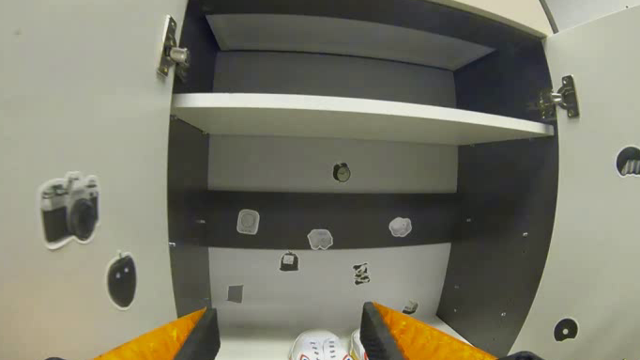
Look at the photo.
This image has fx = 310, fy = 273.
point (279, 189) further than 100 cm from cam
No.

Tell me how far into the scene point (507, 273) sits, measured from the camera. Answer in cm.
The estimated depth of point (507, 273) from the camera is 44.7 cm.

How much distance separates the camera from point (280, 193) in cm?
The photo places point (280, 193) at a depth of 55.6 cm.

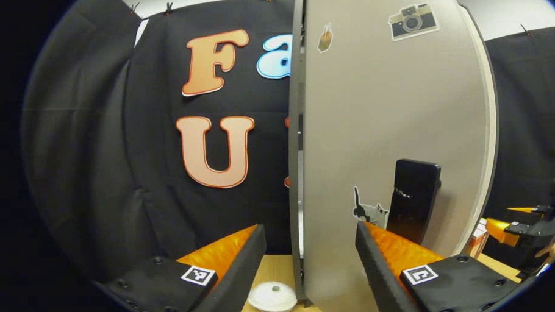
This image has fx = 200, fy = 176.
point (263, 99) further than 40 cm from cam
Yes.

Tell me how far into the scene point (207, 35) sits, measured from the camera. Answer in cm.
The estimated depth of point (207, 35) from the camera is 68.8 cm.

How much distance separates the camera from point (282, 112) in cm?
The photo places point (282, 112) at a depth of 70.8 cm.

